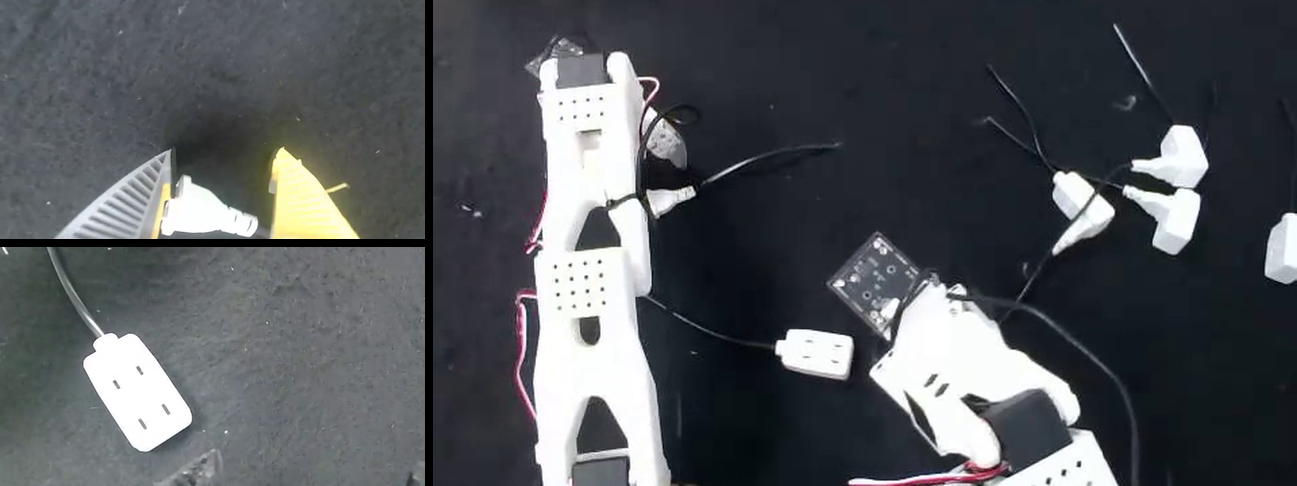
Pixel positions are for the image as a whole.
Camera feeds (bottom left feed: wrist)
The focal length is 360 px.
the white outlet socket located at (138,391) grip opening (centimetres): 3
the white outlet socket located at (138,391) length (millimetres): 58
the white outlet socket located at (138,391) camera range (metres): 0.17
